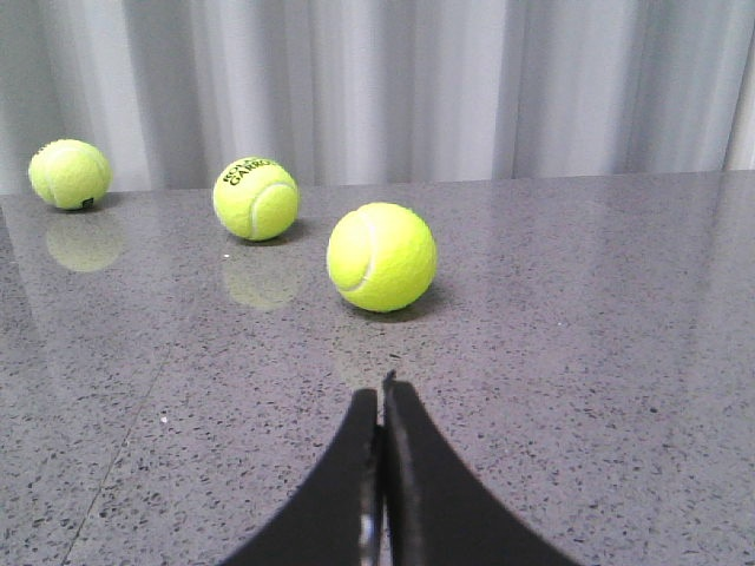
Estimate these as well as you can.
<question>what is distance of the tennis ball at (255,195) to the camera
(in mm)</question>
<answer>427 mm</answer>
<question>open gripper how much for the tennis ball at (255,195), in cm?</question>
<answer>6.4 cm</answer>
